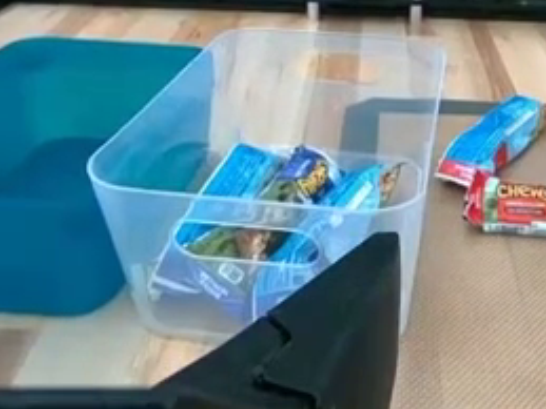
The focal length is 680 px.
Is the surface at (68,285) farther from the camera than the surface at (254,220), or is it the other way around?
the surface at (68,285)
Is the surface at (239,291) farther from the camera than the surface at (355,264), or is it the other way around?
the surface at (239,291)
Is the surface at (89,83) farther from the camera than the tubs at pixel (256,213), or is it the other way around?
the surface at (89,83)
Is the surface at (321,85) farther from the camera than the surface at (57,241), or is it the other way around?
the surface at (321,85)
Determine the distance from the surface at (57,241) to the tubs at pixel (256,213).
~9.2 centimeters
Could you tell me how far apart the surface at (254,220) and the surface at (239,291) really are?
About 3.7 centimeters, straight-line.
